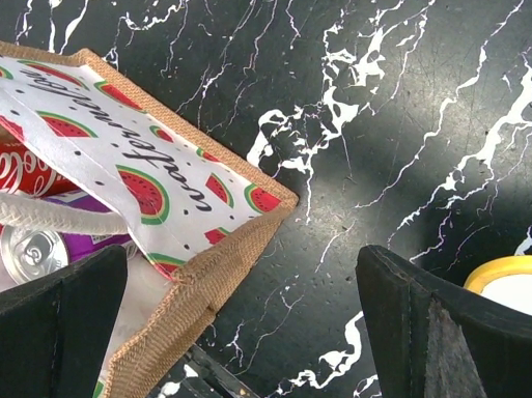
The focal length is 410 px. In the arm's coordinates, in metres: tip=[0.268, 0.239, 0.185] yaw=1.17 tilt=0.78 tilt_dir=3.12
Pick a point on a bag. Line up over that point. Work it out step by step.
Bag: at (137, 370)
Spot straight below the gripper: (323, 193)
Error right in the picture ≈ -0.080 m
Error up in the picture ≈ -0.089 m
Picture right, in the arm's axes = (cos(yaw), sin(yaw)) = (cos(1.17), sin(1.17)) = (0.390, 0.921)
Picture up, in the arm's axes = (-sin(yaw), cos(yaw)) = (-0.921, 0.390)
Move = error right * picture right + error up * picture up = -0.080 * (0.390, 0.921) + (-0.089) * (-0.921, 0.390) = (0.051, -0.108) m
Target = tip + move = (0.268, 0.239) + (0.051, -0.108) = (0.319, 0.131) m
Distance to move = sqrt(0.051^2 + (-0.108)^2) = 0.119 m
Lined up already (within 0.02 m)? 0.119 >= 0.02, so no
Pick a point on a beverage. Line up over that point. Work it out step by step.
Beverage: at (33, 254)
Spot straight below the gripper: (323, 193)
Error right in the picture ≈ -0.159 m
Error up in the picture ≈ -0.032 m
Picture right, in the arm's axes = (cos(yaw), sin(yaw)) = (cos(1.17), sin(1.17)) = (0.390, 0.921)
Picture up, in the arm's axes = (-sin(yaw), cos(yaw)) = (-0.921, 0.390)
Move = error right * picture right + error up * picture up = -0.159 * (0.390, 0.921) + (-0.032) * (-0.921, 0.390) = (-0.033, -0.159) m
Target = tip + move = (0.268, 0.239) + (-0.033, -0.159) = (0.235, 0.080) m
Distance to move = sqrt((-0.033)^2 + (-0.159)^2) = 0.162 m
Lined up already (within 0.02 m)? 0.162 >= 0.02, so no
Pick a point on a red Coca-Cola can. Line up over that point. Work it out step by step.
Red Coca-Cola can: at (6, 168)
Spot straight below the gripper: (323, 193)
Error right in the picture ≈ -0.188 m
Error up in the picture ≈ 0.020 m
Picture right, in the arm's axes = (cos(yaw), sin(yaw)) = (cos(1.17), sin(1.17)) = (0.390, 0.921)
Picture up, in the arm's axes = (-sin(yaw), cos(yaw)) = (-0.921, 0.390)
Move = error right * picture right + error up * picture up = -0.188 * (0.390, 0.921) + 0.020 * (-0.921, 0.390) = (-0.092, -0.165) m
Target = tip + move = (0.268, 0.239) + (-0.092, -0.165) = (0.176, 0.074) m
Distance to move = sqrt((-0.092)^2 + (-0.165)^2) = 0.189 m
Lined up already (within 0.02 m)? 0.189 >= 0.02, so no
